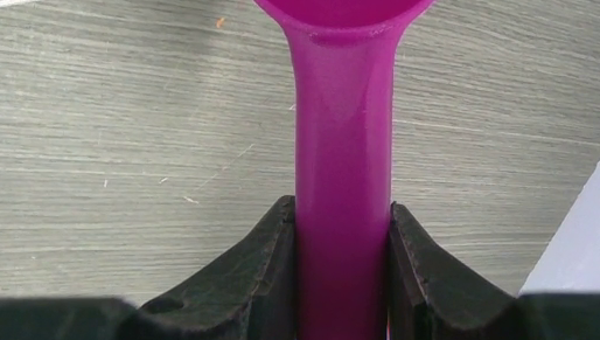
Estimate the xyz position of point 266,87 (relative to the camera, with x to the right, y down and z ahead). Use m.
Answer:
(-0.015, -0.039, 0.239)

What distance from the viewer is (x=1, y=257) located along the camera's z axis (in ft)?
0.822

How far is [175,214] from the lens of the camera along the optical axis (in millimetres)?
265

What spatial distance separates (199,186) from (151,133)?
0.125 feet

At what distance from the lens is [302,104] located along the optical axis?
11.6 centimetres

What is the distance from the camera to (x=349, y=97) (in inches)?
4.38

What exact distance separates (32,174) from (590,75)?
309mm

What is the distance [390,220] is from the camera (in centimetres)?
11.8

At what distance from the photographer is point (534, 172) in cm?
33.1

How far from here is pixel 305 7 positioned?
0.107m

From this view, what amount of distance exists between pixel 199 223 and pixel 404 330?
20.2 centimetres

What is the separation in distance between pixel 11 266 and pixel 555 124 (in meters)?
0.315

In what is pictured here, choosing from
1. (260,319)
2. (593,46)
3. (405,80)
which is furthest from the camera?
(593,46)

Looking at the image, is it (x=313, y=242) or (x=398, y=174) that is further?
(x=398, y=174)

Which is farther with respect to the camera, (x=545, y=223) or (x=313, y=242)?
(x=545, y=223)

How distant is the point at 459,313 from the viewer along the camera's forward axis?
6.5 cm

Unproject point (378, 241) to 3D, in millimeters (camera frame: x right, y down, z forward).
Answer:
(18, 16, 116)

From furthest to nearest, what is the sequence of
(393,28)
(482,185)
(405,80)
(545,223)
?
(545,223)
(482,185)
(405,80)
(393,28)

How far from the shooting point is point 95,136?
0.229 meters

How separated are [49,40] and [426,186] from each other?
21.2 centimetres

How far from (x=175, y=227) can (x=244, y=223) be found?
0.036 meters

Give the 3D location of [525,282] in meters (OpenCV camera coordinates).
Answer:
(0.187, 0.093, 0.405)

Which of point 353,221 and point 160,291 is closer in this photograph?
point 353,221
